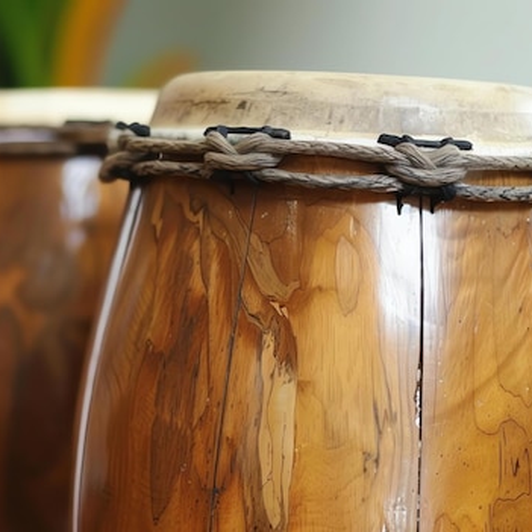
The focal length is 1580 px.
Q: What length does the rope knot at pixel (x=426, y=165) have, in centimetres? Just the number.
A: 4.4
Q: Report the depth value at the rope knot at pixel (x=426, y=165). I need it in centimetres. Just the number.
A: 88.8
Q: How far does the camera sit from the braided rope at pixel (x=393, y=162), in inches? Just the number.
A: 35.0
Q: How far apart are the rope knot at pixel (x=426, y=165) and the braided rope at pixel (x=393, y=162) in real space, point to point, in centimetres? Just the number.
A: 1.9
